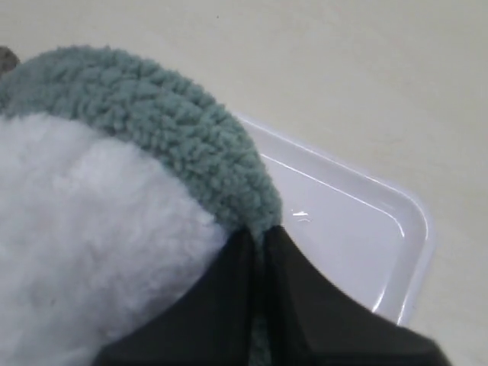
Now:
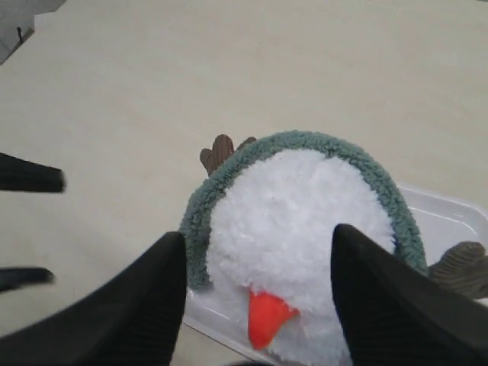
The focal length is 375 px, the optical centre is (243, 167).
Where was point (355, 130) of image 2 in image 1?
[271, 59]
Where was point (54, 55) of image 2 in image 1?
out of view
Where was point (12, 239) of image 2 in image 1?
out of view
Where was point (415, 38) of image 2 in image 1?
out of view
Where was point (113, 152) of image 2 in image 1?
out of view
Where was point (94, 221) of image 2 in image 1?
out of view
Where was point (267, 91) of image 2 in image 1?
out of view
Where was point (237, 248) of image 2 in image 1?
out of view
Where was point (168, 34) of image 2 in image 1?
out of view
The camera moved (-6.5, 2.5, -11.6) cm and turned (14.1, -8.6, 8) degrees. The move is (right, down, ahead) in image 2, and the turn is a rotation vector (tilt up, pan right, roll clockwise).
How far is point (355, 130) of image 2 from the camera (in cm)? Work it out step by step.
Match in image 1: (271, 59)
Lens distortion: small
Without the rotation = (271, 59) rotated by (-14.1, 8.6, -8) degrees = (318, 146)
Parallax in x = 318 - 355 = -37 px
Pixels from centre = 318 - 243 = 75 px
Depth = (focal length × move right - pixels from centre × move ahead) / parallax = (375 × (-6.5) - 75 × (-11.6)) / (-37) = (-2437.5 - (-870)) / (-37) = -1567.5 / (-37) = 42.4 cm
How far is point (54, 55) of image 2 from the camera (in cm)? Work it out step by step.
Match in image 1: out of view, so can't triangulate
Depth by eye ≈ 63.1 cm
